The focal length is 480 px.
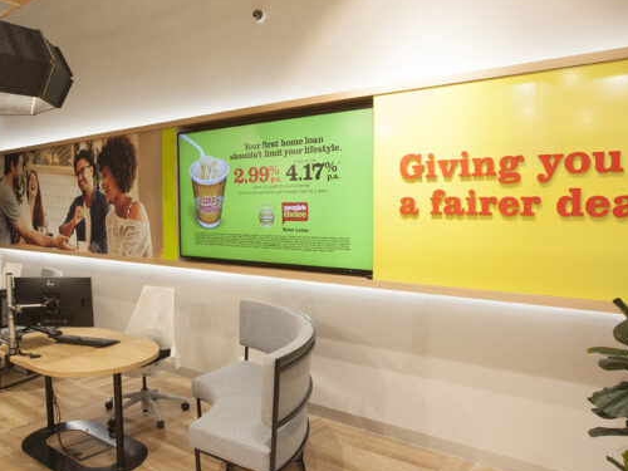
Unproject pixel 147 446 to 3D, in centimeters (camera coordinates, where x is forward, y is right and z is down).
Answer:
(341, -123, 155)

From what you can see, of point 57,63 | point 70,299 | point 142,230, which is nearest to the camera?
point 57,63

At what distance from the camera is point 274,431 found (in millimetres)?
2414

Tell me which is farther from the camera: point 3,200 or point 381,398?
point 3,200

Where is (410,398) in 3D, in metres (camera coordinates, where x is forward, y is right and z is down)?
(3.50, 0.68, 1.17)

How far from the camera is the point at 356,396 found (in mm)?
3748

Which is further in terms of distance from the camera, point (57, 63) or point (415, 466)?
point (415, 466)

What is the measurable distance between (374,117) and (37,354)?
2.83 m

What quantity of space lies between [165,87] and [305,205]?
2.21 m

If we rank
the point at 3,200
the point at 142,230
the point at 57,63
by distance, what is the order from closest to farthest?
the point at 57,63 → the point at 142,230 → the point at 3,200

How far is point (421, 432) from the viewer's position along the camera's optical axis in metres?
3.48

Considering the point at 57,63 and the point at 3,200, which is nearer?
the point at 57,63

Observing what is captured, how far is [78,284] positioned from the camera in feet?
10.2

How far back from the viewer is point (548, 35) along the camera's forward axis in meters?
2.97

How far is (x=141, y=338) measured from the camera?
366 centimetres

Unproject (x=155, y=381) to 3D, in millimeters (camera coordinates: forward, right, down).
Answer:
(4759, -1631, 1489)

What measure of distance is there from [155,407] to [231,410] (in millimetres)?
1305

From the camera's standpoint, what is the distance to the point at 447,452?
339 cm

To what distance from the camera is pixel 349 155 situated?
140 inches

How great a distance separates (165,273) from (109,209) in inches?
38.5

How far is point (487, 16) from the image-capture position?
3.13 m

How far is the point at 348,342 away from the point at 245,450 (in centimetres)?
147

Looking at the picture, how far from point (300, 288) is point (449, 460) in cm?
163
